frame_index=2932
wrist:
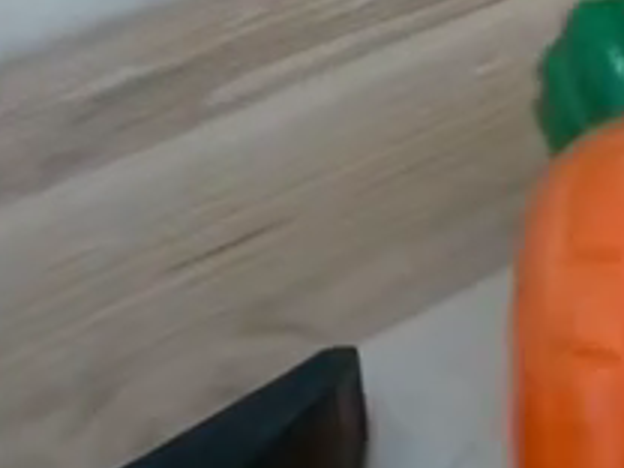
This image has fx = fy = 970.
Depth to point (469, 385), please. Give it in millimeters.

114

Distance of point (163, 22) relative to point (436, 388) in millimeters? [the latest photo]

77

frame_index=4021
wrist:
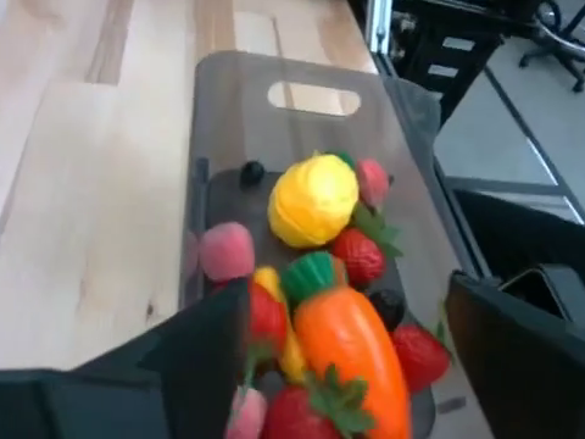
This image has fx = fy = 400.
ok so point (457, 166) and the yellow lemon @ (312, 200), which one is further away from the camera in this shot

point (457, 166)

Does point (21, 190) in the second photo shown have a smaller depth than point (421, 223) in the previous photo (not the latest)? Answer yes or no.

No

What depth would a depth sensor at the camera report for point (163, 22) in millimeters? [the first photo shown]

159

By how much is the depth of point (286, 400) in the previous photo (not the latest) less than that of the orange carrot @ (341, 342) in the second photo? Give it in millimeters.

78

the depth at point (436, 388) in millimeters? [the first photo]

115

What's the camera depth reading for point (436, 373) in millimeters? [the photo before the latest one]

116

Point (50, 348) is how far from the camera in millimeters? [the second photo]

186

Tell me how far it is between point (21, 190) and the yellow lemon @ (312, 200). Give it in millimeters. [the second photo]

169

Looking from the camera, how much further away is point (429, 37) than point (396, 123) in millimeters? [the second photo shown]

282

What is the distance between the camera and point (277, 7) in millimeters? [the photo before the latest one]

158

